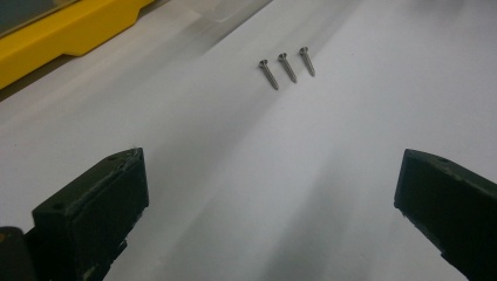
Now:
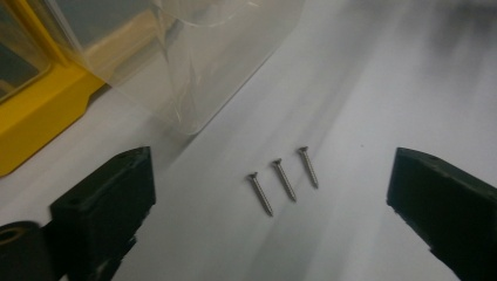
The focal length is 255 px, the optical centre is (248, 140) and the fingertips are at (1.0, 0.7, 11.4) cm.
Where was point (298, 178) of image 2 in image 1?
[299, 69]
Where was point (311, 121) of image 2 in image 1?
[312, 35]
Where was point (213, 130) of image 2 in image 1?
[238, 34]
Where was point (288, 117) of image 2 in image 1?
[294, 31]
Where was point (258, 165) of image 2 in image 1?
[268, 59]
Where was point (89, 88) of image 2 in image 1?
[141, 1]
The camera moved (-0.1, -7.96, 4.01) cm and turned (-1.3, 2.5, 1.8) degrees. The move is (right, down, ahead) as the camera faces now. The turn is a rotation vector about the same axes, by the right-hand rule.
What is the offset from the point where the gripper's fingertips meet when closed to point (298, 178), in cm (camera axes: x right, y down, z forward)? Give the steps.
In image 1: (299, 69)
Lens distortion: small
Without the rotation = (299, 69) rotated by (1.3, -2.5, -1.8) degrees = (285, 62)
Parallax in y = 62 − 178 = -116 px
Pixels from centre = 62 − 140 = -78 px
Depth = (focal length × move down − pixels from centre × move ahead) ÷ parallax = (255 × (-7.96) − (-78) × 4.01) ÷ (-116) = (-2029.8 − (-312.78)) ÷ (-116) = -1717.02 ÷ (-116) = 14.8 cm
Right of the camera = (x − centre x) × depth ÷ focal length = (298 − 248) × 14.8 ÷ 255 = 2.9 cm
Down from the camera = (y − centre y) × depth ÷ focal length = (178 − 140) × 14.8 ÷ 255 = 2.2 cm
From the fingertips = (right, down, depth) − fingertips = (2.9, 2.2, 14.8) − (1.0, 0.7, 11.4) = (1.9, 1.5, 3.4) cm
Is that point where the fingertips would close? no
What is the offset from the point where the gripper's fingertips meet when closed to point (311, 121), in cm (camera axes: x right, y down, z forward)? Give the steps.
In image 1: (312, 35)
Lens distortion: small
Without the rotation = (312, 35) rotated by (1.3, -2.5, -1.8) degrees = (297, 27)
Parallax in y = 27 − 121 = -94 px
Pixels from centre = 27 − 140 = -113 px
Depth = (focal length × move down − pixels from centre × move ahead) ÷ parallax = (255 × (-7.96) − (-113) × 4.01) ÷ (-94) = (-2029.8 − (-453.13)) ÷ (-94) = -1576.67 ÷ (-94) = 16.8 cm
Right of the camera = (x − centre x) × depth ÷ focal length = (311 − 248) × 16.8 ÷ 255 = 4.2 cm
Down from the camera = (y − centre y) × depth ÷ focal length = (121 − 140) × 16.8 ÷ 255 = -1.3 cm
From the fingertips = (right, down, depth) − fingertips = (4.2, -1.3, 16.8) − (1.0, 0.7, 11.4) = (3.2, -2.0, 5.4) cm
Is that point where the fingertips would close? no
